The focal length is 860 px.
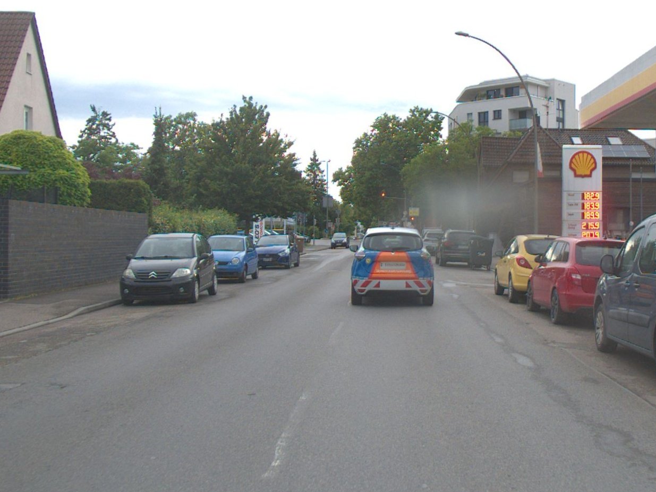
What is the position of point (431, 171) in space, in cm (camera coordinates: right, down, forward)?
(875, -601, 7207)

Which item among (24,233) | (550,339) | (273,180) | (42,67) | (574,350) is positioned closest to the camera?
(574,350)

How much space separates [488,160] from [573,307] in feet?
170

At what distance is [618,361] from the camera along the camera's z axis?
10.1m

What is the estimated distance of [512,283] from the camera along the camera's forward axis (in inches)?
736

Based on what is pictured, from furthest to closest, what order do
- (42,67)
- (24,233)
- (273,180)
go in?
1. (273,180)
2. (42,67)
3. (24,233)

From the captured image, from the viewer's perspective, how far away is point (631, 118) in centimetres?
2822

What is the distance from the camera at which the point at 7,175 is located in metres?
19.7

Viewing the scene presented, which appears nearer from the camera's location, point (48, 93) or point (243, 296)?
point (243, 296)

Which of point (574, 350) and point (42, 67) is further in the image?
point (42, 67)

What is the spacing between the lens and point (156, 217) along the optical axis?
3039cm

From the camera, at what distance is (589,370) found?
9.32 m

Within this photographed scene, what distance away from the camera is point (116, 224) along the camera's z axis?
83.4 feet

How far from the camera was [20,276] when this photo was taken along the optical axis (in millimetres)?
18969

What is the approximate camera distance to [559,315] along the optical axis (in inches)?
561

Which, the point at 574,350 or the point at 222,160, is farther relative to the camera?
the point at 222,160

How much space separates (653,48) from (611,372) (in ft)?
48.9

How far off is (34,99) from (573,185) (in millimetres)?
24610

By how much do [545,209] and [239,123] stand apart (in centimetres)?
2133

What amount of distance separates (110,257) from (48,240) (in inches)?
171

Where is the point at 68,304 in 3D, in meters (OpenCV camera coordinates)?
(-5.29, 1.13, 18.20)

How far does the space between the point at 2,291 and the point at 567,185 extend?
25056 mm

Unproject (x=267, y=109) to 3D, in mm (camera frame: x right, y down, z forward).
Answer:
(-3689, -8067, 53717)
